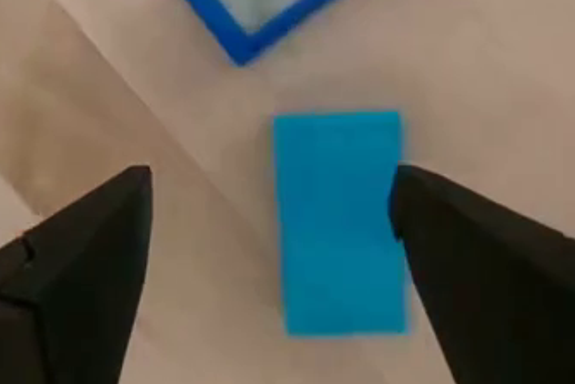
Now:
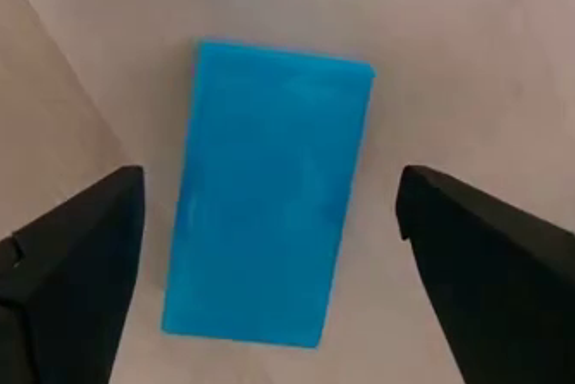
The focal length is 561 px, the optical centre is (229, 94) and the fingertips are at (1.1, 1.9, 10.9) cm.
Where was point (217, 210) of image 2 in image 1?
[309, 236]
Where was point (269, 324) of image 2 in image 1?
[364, 320]
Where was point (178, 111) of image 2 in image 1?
[267, 171]
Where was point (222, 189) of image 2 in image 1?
[310, 219]
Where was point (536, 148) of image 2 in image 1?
[553, 149]
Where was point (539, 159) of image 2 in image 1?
[558, 157]
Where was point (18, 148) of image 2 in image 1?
[159, 218]
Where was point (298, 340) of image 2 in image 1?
[388, 328]
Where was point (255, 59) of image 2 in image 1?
[317, 122]
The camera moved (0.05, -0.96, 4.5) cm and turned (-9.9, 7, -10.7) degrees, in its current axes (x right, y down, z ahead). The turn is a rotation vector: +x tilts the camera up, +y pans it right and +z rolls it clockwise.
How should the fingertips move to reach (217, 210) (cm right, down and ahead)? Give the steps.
In image 1: (309, 236)
Lens distortion: small
With the camera's turn undone = (309, 236) rotated by (9.9, -7, 10.7) degrees = (221, 142)
Parallax in y = 142 - 210 = -68 px
Pixels from centre = 142 - 94 = 48 px
Depth = (focal length × move down - pixels from centre × move ahead) / parallax = (561 × (-0.96) - 48 × 4.5) / (-68) = (-538.56 - 216) / (-68) = -754.56 / (-68) = 11.1 cm
Right of the camera = (x - centre x) × depth / focal length = (217 - 229) × 11.1 / 561 = -0.2 cm
Down from the camera = (y - centre y) × depth / focal length = (210 - 94) × 11.1 / 561 = 2.3 cm
Offset = (right, down, depth) - fingertips = (-0.2, 2.3, 11.1) - (1.1, 1.9, 10.9) = (-1.3, 0.4, 0.2) cm
Would closing now pinch that exact spot? yes
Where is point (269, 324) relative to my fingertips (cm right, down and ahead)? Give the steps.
In image 1: (364, 320)
Lens distortion: small
With the camera's turn undone = (364, 320) rotated by (9.9, -7, 10.7) degrees = (256, 224)
Parallax in y = 224 - 324 = -100 px
Pixels from centre = 224 - 94 = 130 px
Depth = (focal length × move down - pixels from centre × move ahead) / parallax = (561 × (-0.96) - 130 × 4.5) / (-100) = (-538.56 - 585) / (-100) = -1123.56 / (-100) = 11.2 cm
Right of the camera = (x - centre x) × depth / focal length = (269 - 229) × 11.2 / 561 = 0.8 cm
Down from the camera = (y - centre y) × depth / focal length = (324 - 94) × 11.2 / 561 = 4.6 cm
Offset = (right, down, depth) - fingertips = (0.8, 4.6, 11.2) - (1.1, 1.9, 10.9) = (-0.3, 2.7, 0.3) cm
Would closing now pinch that exact spot? no
